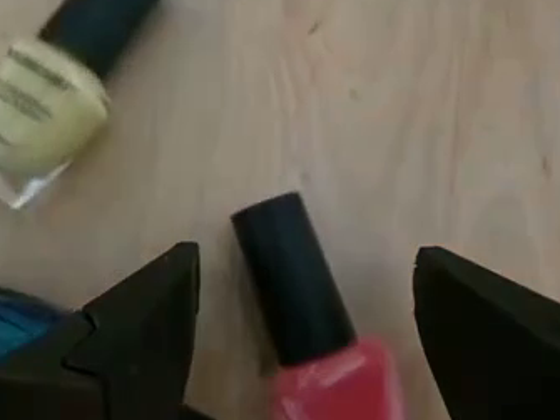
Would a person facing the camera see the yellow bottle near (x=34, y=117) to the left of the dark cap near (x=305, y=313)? No
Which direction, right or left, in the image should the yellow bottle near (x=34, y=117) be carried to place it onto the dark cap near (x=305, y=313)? Right
